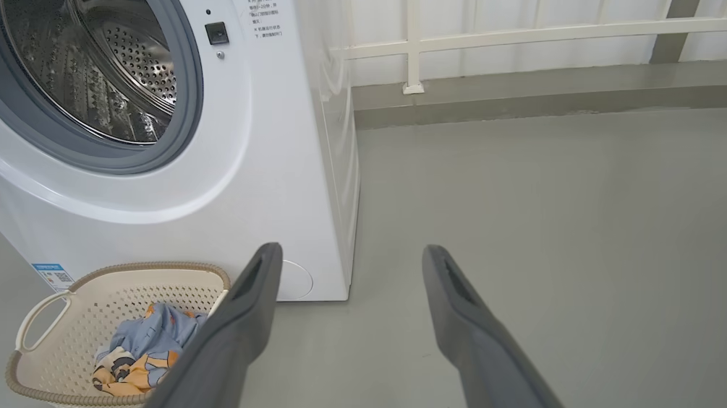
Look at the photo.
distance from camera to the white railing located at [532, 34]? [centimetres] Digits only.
104.2
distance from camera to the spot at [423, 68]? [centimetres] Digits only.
120.9
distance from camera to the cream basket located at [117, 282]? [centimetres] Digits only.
56.1
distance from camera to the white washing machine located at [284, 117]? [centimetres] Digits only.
39.4
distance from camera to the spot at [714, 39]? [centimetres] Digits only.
111.2
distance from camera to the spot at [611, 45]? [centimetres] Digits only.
115.0
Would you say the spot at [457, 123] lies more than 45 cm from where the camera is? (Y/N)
Y
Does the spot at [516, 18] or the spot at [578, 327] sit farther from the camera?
spot at [516, 18]
